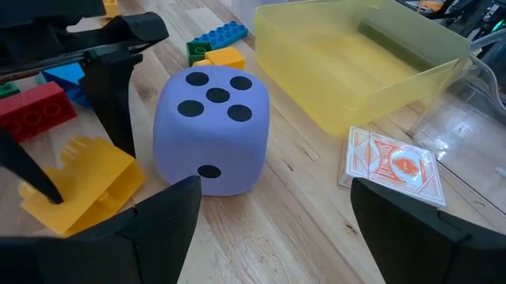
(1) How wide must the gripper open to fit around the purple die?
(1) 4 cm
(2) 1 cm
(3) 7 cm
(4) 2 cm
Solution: 3
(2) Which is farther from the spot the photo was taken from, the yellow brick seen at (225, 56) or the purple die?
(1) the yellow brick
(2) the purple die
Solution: 1
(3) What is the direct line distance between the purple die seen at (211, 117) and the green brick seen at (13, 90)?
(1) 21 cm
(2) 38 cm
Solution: 1
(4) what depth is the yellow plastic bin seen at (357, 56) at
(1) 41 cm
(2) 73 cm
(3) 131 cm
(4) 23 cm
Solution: 1
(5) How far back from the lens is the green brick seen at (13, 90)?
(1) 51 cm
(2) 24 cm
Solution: 2
